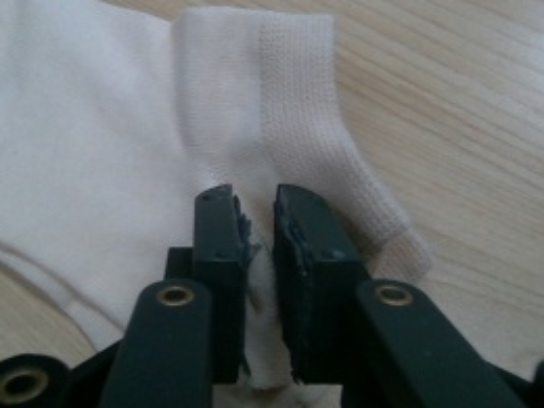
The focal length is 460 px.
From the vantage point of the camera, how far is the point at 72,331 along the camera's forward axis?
0.092 metres

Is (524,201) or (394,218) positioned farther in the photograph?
(524,201)

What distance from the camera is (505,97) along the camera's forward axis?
140mm

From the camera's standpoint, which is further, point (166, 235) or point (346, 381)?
point (166, 235)

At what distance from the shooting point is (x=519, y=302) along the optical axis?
0.367 feet

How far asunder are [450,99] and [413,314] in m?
0.090

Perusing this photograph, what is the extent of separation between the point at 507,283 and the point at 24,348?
0.116 meters

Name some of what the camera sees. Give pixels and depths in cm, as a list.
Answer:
- ribbed cuff [300, 86]: 10.2 cm

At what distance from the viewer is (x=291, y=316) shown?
0.269ft

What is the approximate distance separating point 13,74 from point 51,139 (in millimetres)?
33

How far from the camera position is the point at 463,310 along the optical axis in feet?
0.363

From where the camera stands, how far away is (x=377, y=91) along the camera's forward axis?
0.140 meters

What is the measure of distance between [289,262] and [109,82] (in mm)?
75

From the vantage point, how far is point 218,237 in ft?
0.261

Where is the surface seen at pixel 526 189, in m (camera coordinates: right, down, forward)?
(0.065, -0.004, 0.126)

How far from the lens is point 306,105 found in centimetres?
10.0

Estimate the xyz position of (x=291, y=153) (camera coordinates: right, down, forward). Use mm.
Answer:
(4, -11, 98)

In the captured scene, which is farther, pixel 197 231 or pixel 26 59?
pixel 26 59
